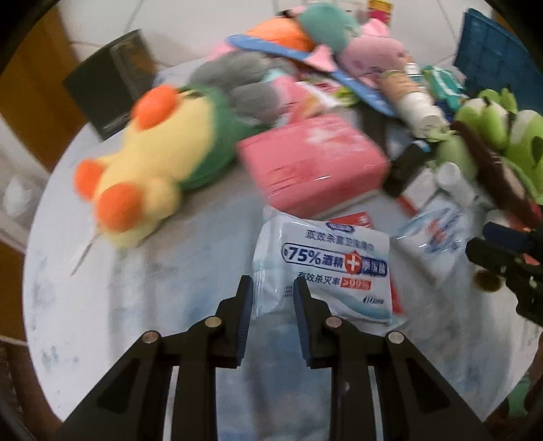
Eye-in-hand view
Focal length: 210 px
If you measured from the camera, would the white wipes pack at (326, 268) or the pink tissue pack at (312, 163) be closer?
white wipes pack
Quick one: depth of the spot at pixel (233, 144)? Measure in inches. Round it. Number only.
7
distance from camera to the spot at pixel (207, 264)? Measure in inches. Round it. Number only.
7
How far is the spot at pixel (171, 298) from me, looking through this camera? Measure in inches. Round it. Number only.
7
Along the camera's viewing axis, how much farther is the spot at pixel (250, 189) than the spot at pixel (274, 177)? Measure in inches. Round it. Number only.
2
